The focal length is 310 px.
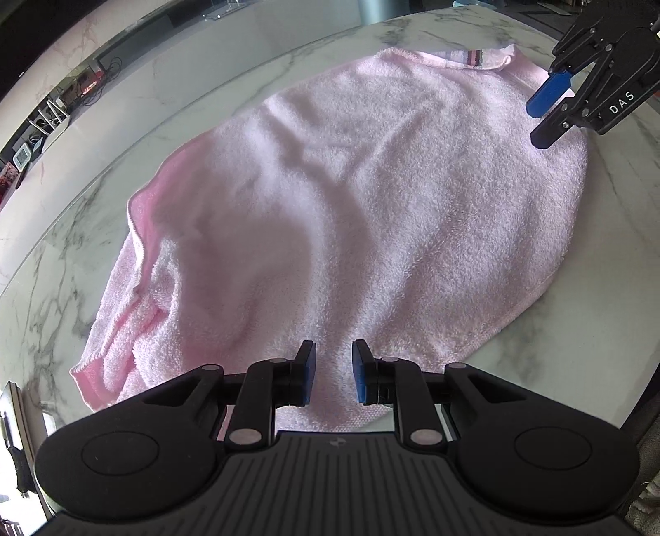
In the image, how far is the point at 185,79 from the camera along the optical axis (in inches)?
40.89

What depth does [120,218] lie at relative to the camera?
1.045 ft

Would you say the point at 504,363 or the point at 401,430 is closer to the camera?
the point at 401,430

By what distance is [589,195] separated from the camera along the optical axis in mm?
228

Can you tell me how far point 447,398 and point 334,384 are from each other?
0.345 feet

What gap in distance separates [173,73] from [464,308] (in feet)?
4.659

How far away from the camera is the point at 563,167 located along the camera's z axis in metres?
0.223

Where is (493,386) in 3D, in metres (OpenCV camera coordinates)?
(0.048, 0.034, 0.081)

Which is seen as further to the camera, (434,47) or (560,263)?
(434,47)

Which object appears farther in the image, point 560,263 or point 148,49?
point 148,49

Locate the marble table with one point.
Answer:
(611, 289)

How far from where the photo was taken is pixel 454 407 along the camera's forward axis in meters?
0.081

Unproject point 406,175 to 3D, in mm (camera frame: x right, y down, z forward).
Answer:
(59, -83, 242)

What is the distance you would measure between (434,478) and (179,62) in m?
1.477

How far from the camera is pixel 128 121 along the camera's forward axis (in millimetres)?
1008

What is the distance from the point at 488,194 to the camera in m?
0.226

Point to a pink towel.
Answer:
[371, 206]

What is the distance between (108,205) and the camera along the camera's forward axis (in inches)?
13.30

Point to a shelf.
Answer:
[41,120]

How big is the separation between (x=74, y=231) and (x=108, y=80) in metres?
1.248
